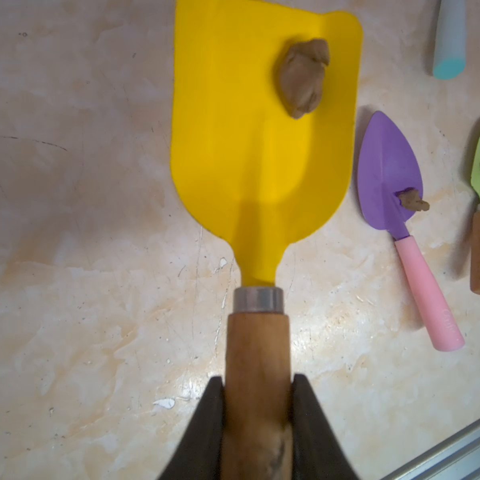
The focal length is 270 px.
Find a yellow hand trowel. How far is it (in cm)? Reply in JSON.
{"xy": [261, 167], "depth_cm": 10.7}
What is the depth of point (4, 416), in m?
0.203
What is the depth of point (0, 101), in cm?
19.9
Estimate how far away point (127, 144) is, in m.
0.218
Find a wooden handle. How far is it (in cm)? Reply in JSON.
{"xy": [255, 457], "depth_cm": 7.4}
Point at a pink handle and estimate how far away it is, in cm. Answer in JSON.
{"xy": [439, 322], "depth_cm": 24.4}
